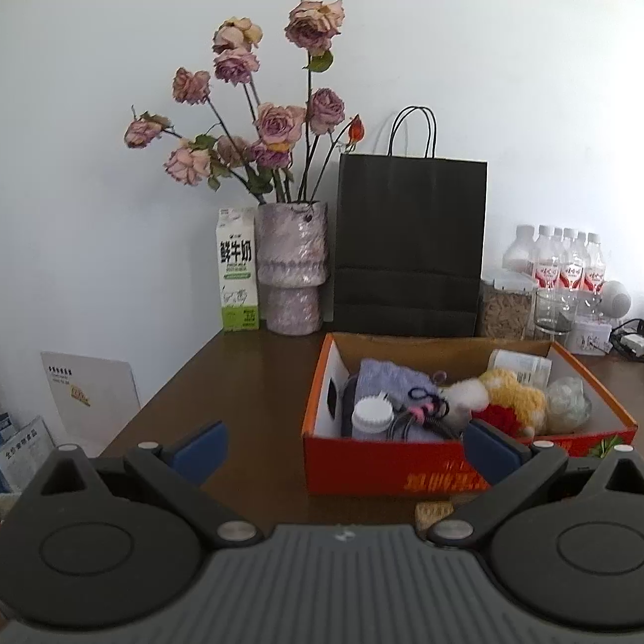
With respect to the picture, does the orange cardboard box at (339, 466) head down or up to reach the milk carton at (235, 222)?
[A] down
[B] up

B

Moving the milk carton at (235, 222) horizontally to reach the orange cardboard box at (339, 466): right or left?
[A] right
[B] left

A

